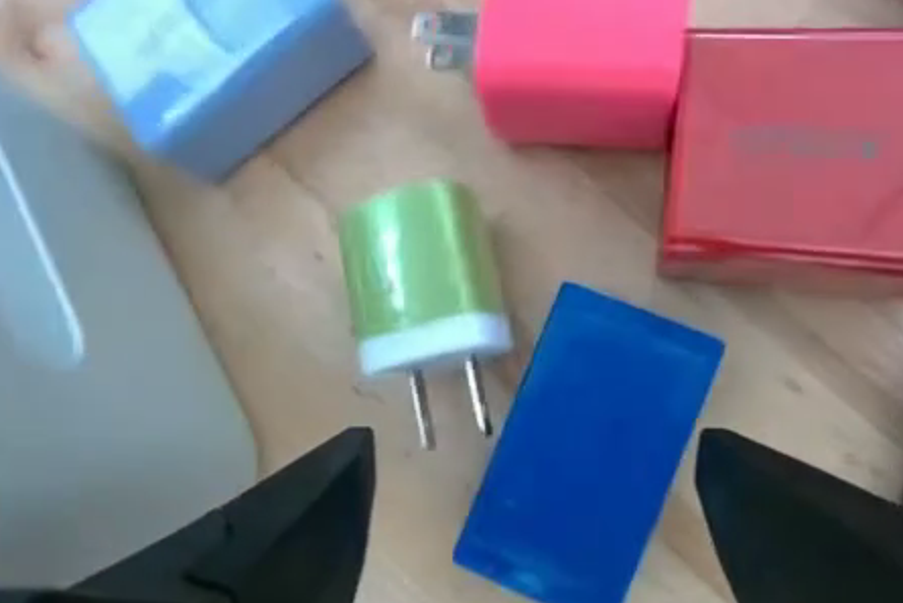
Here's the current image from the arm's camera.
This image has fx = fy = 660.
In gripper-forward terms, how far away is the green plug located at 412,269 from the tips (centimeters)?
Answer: about 2.4 centimeters
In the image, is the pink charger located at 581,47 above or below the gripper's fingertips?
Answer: above
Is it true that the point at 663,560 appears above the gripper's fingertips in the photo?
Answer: no
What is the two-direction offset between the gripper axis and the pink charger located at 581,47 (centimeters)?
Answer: right: 0.9 centimeters and up: 6.4 centimeters
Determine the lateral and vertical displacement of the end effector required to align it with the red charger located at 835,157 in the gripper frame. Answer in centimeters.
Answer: right: 5.1 centimeters and up: 4.6 centimeters
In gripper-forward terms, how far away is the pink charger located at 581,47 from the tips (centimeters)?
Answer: about 3.3 centimeters
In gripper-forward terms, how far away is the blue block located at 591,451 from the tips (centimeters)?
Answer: about 0.9 centimeters
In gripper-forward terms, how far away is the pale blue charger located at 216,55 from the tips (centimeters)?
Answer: about 5.4 centimeters
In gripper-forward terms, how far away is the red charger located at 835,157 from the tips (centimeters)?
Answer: about 1.8 centimeters
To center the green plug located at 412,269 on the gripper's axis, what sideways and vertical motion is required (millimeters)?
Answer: left: 22 millimeters and up: 25 millimeters
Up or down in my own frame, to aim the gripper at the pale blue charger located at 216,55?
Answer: up
